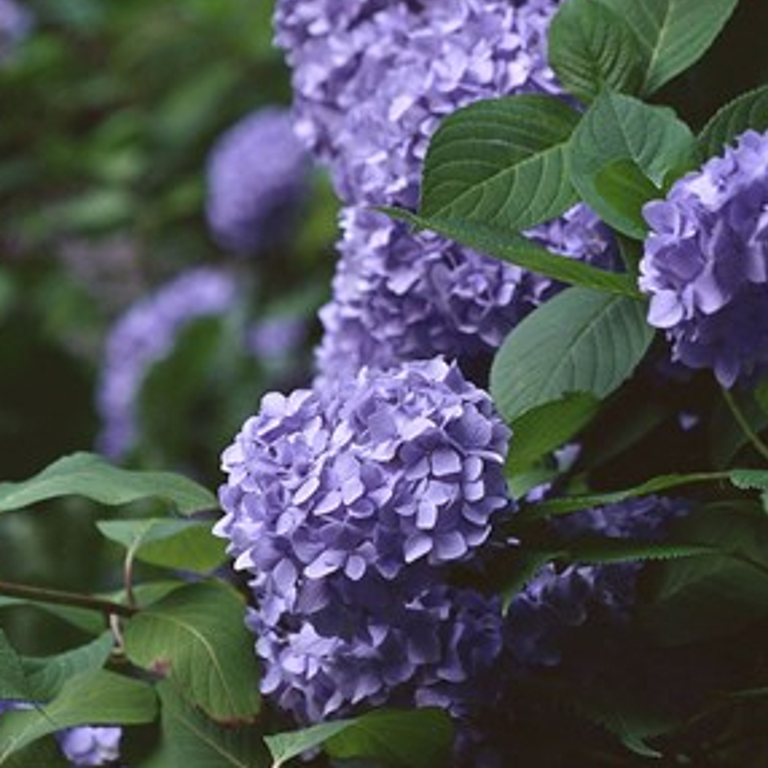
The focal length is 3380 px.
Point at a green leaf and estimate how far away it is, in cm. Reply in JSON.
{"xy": [519, 251], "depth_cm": 167.9}
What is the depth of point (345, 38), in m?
2.090
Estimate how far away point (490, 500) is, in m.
1.690
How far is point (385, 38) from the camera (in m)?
2.051
